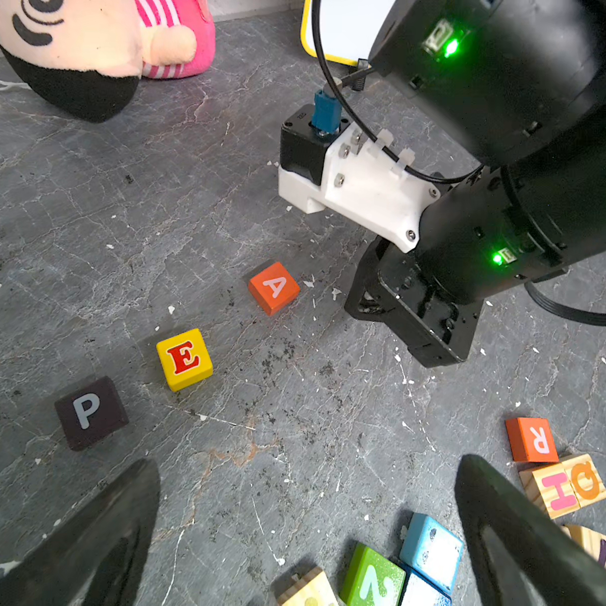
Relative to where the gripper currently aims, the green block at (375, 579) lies 39 millimeters right and 145 millimeters down.
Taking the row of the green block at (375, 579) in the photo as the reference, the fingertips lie above it.
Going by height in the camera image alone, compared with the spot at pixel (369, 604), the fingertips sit higher.
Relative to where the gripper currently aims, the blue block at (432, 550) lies 77 millimeters right and 142 millimeters down.
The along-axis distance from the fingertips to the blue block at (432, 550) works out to 56 millimeters.
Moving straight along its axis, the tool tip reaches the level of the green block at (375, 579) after 43 millimeters.
